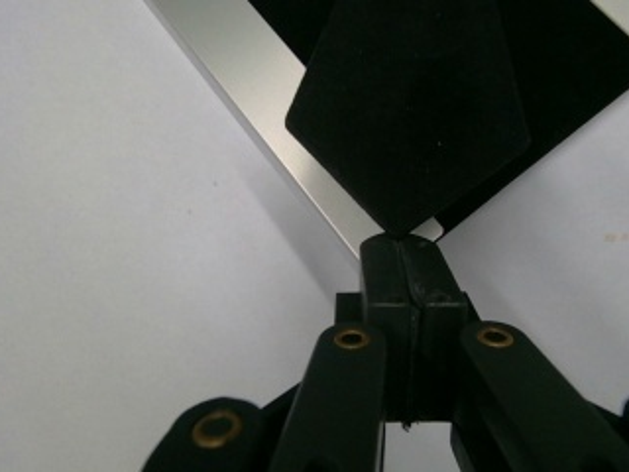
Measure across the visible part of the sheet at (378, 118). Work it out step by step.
True size ≈ 5.1 cm
Opposite edges: (287, 118), (523, 118)
Size in the image = 523 - 287 = 236 px
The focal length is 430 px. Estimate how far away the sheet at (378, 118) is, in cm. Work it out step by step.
Distance from the camera = focal length × true size / size in the image = 430 × 5.1 / 236 = 9.3 cm
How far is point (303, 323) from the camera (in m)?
0.14
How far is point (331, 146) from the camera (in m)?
0.10
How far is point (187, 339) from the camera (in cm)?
14.5
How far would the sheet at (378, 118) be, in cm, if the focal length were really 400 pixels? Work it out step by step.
Distance from the camera = focal length × true size / size in the image = 400 × 5.1 / 236 = 8.6 cm
